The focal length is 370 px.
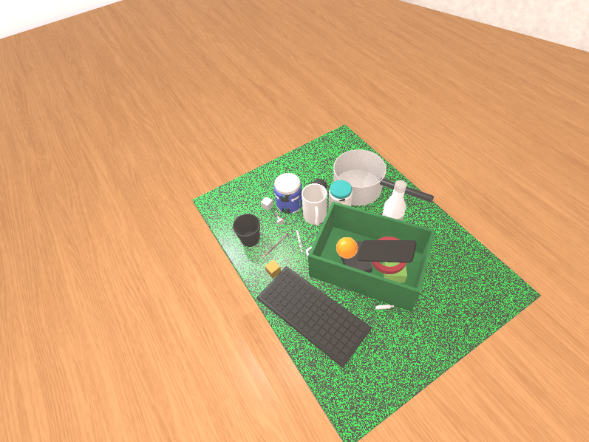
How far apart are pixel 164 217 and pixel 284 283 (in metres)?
1.57

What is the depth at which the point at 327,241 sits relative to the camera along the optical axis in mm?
1170

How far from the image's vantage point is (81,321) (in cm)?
202.7

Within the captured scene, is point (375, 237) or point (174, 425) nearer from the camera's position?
point (375, 237)

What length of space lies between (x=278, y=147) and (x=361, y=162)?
1501mm

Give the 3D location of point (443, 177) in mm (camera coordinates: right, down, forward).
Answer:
(985, -285, 2469)

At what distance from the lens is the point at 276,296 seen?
3.470 feet

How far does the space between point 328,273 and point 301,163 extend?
0.49m

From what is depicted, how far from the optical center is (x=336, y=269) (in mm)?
1005

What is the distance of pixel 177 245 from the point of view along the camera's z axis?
7.489 feet

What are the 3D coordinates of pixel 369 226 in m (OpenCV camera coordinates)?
(0.224, 0.017, 1.125)

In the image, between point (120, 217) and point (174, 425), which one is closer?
point (174, 425)

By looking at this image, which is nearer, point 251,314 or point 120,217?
point 251,314

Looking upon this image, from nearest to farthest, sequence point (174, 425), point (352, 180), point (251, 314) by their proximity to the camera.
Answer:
point (352, 180) → point (174, 425) → point (251, 314)

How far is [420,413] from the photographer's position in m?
1.68

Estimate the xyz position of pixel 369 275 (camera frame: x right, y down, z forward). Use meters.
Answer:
(0.192, 0.140, 0.965)

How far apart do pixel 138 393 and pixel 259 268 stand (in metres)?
1.15

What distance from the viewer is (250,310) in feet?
6.59

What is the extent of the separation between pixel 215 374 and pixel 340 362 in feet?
3.57

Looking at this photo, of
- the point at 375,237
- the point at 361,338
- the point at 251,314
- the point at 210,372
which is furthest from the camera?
the point at 251,314

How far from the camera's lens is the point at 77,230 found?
239.5 centimetres

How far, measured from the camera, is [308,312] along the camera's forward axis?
3.360 ft

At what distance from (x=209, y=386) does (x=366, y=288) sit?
115.3 cm
